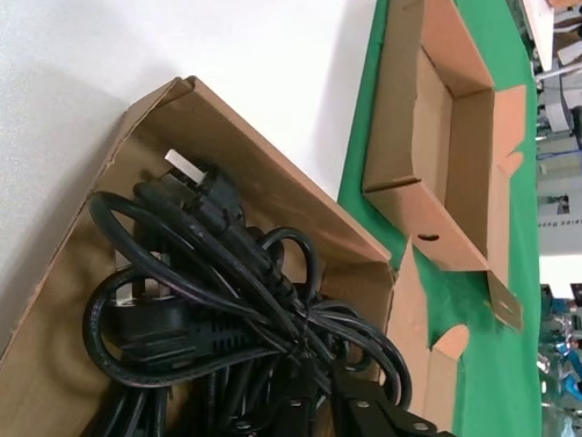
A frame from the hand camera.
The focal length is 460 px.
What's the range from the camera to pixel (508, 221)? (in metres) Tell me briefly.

The z-distance from the camera to pixel (508, 221) is 0.700m.

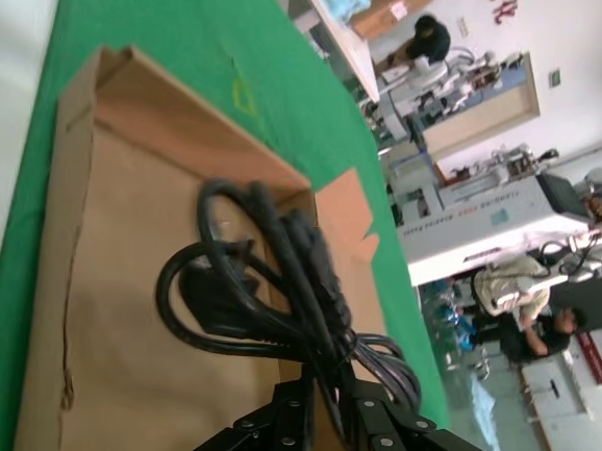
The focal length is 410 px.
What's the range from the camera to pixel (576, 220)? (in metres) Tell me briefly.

The z-distance from the camera to pixel (576, 220) is 1.864m.

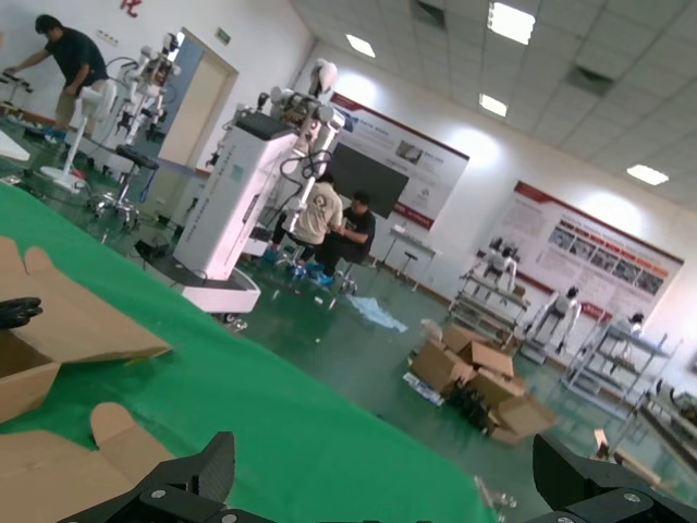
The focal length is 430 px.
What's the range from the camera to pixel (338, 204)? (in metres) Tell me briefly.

The z-distance from the camera to pixel (338, 204) is 4.152m.

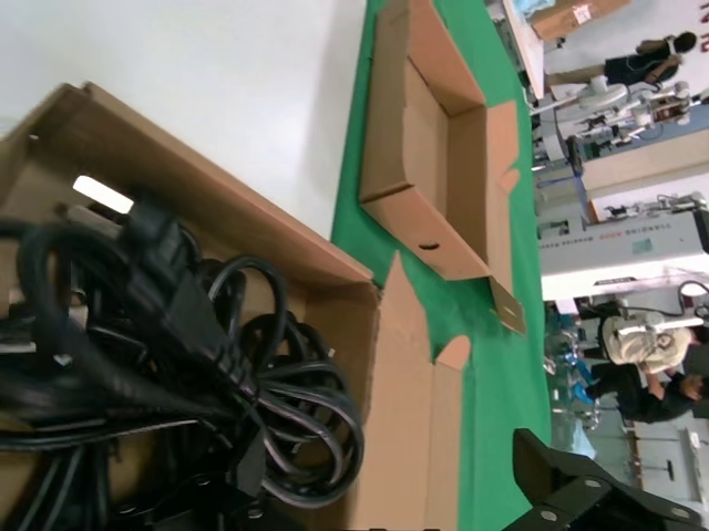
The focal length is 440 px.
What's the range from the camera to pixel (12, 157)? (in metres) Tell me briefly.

The z-distance from the camera to pixel (12, 157) is 0.157m.

